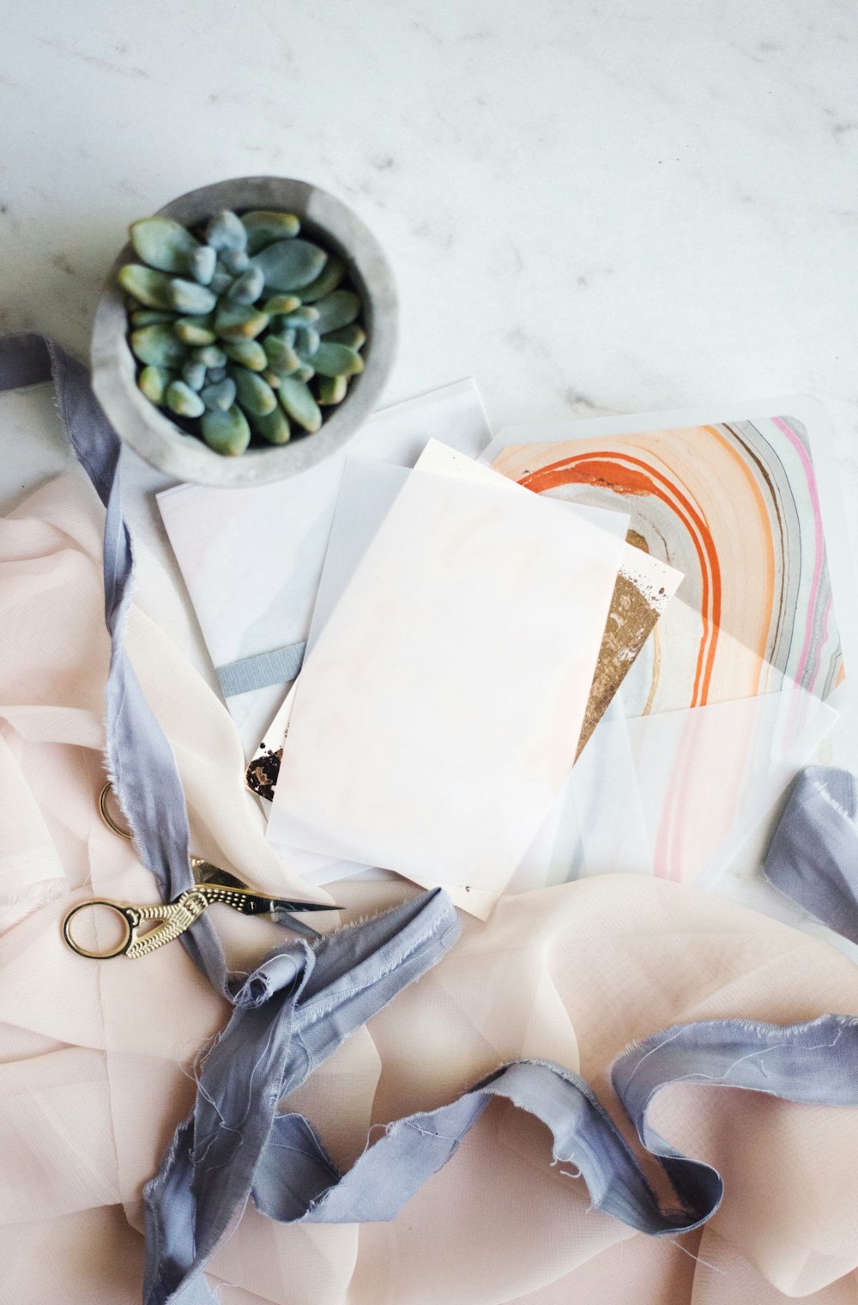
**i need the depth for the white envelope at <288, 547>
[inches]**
21.0 inches

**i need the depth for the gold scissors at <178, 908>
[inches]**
19.9 inches

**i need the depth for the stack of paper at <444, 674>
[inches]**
20.9 inches

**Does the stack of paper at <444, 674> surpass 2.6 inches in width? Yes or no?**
yes

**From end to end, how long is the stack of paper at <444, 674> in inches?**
6.8 inches

